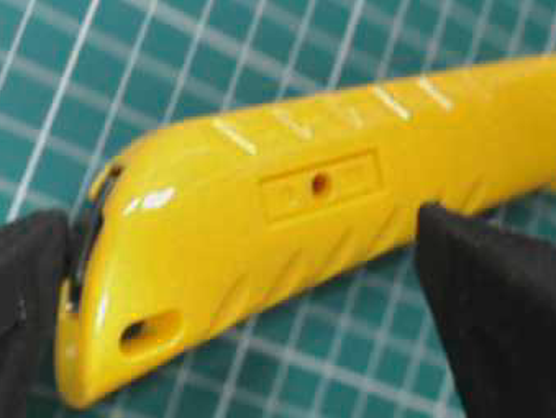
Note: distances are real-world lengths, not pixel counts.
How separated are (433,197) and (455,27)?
0.159ft

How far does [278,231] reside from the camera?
16.6 centimetres

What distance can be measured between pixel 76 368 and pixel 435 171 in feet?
0.232

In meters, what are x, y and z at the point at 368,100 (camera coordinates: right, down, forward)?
(0.015, -0.018, 0.179)

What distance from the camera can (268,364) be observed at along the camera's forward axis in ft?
0.658

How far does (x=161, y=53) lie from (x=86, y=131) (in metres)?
0.020

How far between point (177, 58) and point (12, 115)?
0.032 m

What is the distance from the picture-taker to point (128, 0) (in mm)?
181

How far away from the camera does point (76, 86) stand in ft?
0.580

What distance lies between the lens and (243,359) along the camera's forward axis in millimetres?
197

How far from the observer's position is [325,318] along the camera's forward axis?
20.7 cm

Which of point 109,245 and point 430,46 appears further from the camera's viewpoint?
point 430,46

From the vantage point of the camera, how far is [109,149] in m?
0.180

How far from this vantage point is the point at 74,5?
0.176 m

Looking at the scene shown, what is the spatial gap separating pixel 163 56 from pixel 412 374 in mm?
84

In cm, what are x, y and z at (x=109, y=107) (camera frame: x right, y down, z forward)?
(-2.9, -1.7, 18.0)

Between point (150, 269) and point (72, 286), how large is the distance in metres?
0.011

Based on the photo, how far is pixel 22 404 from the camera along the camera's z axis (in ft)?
0.438

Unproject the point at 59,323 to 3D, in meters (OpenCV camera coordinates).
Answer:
(-0.032, 0.017, 0.155)

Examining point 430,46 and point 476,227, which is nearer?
point 476,227
